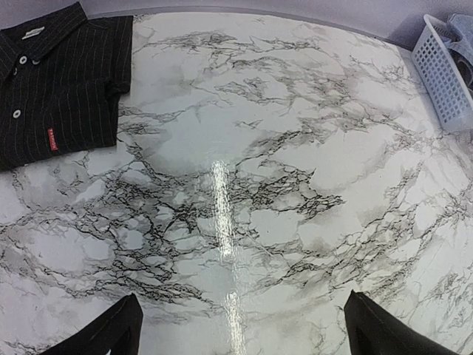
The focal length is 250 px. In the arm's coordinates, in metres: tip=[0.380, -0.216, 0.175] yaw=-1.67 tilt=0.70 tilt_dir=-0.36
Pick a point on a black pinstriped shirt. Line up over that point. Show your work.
Black pinstriped shirt: at (66, 62)
Going straight down, the gripper lands at: (211, 270)
Gap right in the image ≈ -0.200 m
Gap up in the image ≈ 0.242 m
Image right, in the arm's axes = (cos(yaw), sin(yaw)) = (cos(-1.67), sin(-1.67)) = (-0.099, -0.995)
Image up, in the arm's axes = (-sin(yaw), cos(yaw)) = (0.995, -0.099)
Move = gap right * image right + gap up * image up = -0.200 * (-0.099, -0.995) + 0.242 * (0.995, -0.099) = (0.261, 0.175) m
Goal = tip + move = (0.380, -0.216) + (0.261, 0.175) = (0.641, -0.041) m
Length of the move = sqrt(0.261^2 + 0.175^2) = 0.314 m
Lined up already (within 0.02 m)? 0.314 >= 0.02, so no
